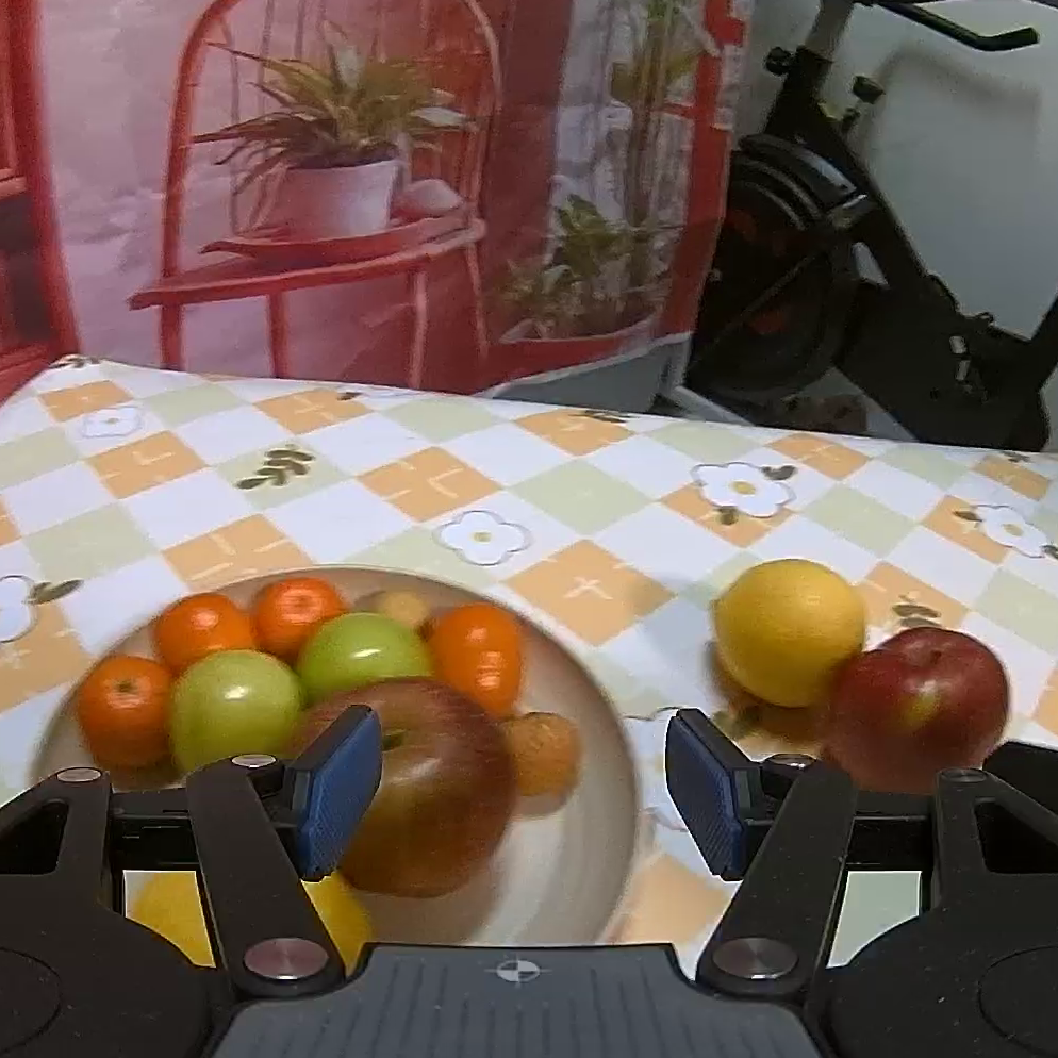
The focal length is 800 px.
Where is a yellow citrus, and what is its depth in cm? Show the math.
Position in the image: (787, 622)
Edge pixels: (740, 684), (831, 572)
Span in pixels = √((831 - 740)² + (684 - 572)²) = 144 px
True span ≈ 5.4 cm
Distance from the camera = focal length × true span / span in pixels = 800 × 5.4 / 144 = 30.0 cm
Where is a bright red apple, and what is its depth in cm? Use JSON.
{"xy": [431, 828], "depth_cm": 18.9}
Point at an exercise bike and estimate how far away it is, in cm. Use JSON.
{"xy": [792, 309], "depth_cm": 130.9}
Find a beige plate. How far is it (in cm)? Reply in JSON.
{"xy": [556, 880], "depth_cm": 22.7}
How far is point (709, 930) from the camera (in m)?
0.221
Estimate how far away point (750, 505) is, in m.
0.420
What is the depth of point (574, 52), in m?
0.888
